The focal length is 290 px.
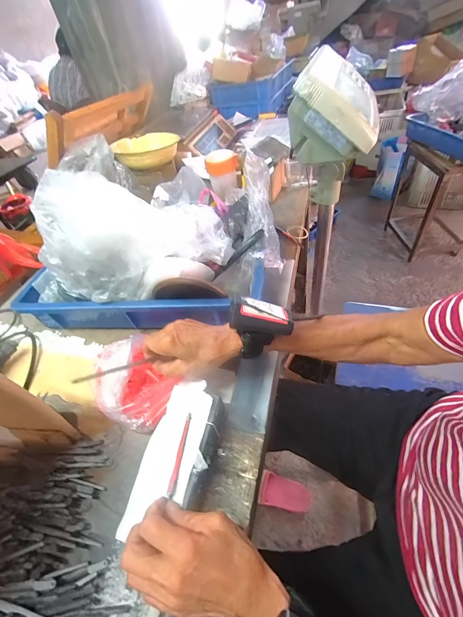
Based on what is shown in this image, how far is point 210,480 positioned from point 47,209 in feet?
1.302

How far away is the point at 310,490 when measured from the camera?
830mm

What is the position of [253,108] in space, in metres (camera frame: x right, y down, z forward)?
(0.092, -0.844, 1.204)

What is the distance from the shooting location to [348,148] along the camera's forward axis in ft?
1.576

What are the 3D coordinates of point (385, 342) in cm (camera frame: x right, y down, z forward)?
(18.1, 4.0, 33.4)

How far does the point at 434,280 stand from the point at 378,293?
0.865ft

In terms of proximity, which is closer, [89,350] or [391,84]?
[89,350]

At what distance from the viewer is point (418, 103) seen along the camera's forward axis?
1.183 metres

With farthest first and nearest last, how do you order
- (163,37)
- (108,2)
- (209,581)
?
(163,37), (108,2), (209,581)

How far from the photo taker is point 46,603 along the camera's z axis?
0.262 m

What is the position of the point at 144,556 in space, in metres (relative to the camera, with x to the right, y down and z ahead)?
(-0.069, 0.199, 0.228)

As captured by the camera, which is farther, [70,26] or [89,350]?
[70,26]

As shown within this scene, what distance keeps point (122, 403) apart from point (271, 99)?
1.308m

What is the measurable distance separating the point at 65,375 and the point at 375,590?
1.636 ft

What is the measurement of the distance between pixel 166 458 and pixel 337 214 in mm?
1704

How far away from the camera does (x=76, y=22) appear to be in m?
1.029

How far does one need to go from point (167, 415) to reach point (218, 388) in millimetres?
84

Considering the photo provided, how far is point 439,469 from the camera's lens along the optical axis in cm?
27.8

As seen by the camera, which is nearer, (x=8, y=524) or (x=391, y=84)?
(x=8, y=524)

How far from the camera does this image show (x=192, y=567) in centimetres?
21.7

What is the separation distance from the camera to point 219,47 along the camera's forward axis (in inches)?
61.25

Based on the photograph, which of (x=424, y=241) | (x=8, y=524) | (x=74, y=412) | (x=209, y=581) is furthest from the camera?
(x=424, y=241)

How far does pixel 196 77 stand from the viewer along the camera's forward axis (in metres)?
1.206
